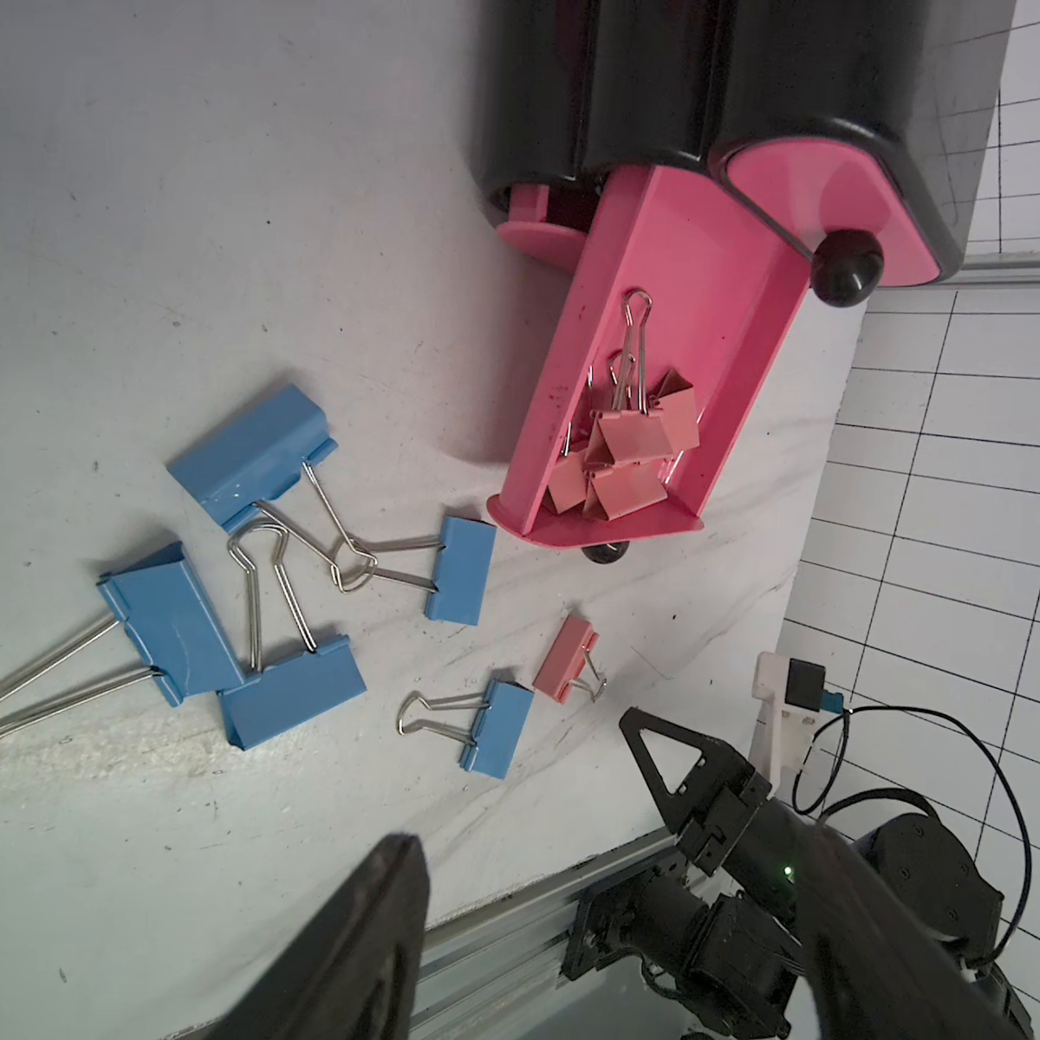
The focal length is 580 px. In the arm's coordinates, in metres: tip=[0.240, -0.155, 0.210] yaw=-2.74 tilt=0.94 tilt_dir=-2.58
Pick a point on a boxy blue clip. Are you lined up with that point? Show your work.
Boxy blue clip: pixel (244, 467)
Where the gripper would land if it went straight down: (157, 570)
Gap right in the image ≈ 0.033 m
Gap up in the image ≈ 0.026 m
Image right, in the arm's axes = (cos(yaw), sin(yaw)) = (cos(-2.74), sin(-2.74)) = (-0.920, -0.391)
Image up, in the arm's axes = (-sin(yaw), cos(yaw)) = (0.391, -0.920)
Move = gap right · image right + gap up · image up = 0.033 · (-0.920, -0.391) + 0.026 · (0.391, -0.920) = (-0.020, -0.037) m
New position = tip + move = (0.240, -0.155) + (-0.020, -0.037) = (0.220, -0.192) m
Length of the move = √((-0.020)² + (-0.037)²) = 0.042 m
Lined up (within 0.02 m)? 0.042 ≥ 0.02, so no
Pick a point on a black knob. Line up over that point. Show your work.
Black knob: pixel (845, 272)
Where the gripper would land if it went straight down: (157, 570)
Gap right in the image ≈ 0.222 m
Gap up in the image ≈ 0.089 m
Image right, in the arm's axes = (cos(yaw), sin(yaw)) = (cos(-2.74), sin(-2.74)) = (-0.920, -0.391)
Image up, in the arm's axes = (-sin(yaw), cos(yaw)) = (0.391, -0.920)
Move = gap right · image right + gap up · image up = 0.222 · (-0.920, -0.391) + 0.089 · (0.391, -0.920) = (-0.169, -0.169) m
New position = tip + move = (0.240, -0.155) + (-0.169, -0.169) = (0.071, -0.324) m
Length of the move = √((-0.169)² + (-0.169)²) = 0.239 m
Already lined up (within 0.02 m)? 0.239 ≥ 0.02, so no
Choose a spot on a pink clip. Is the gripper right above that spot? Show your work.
Pink clip: pixel (568, 655)
Where the gripper would land if it went straight down: (157, 570)
Gap right in the image ≈ 0.214 m
Gap up in the image ≈ -0.135 m
Image right, in the arm's axes = (cos(yaw), sin(yaw)) = (cos(-2.74), sin(-2.74)) = (-0.920, -0.391)
Image up, in the arm's axes = (-sin(yaw), cos(yaw)) = (0.391, -0.920)
Move = gap right · image right + gap up · image up = 0.214 · (-0.920, -0.391) + (-0.135) · (0.391, -0.920) = (-0.250, 0.041) m
New position = tip + move = (0.240, -0.155) + (-0.250, 0.041) = (-0.010, -0.114) m
Length of the move = √((-0.250)² + 0.041²) = 0.253 m
Lined up (within 0.02 m)? 0.253 ≥ 0.02, so no
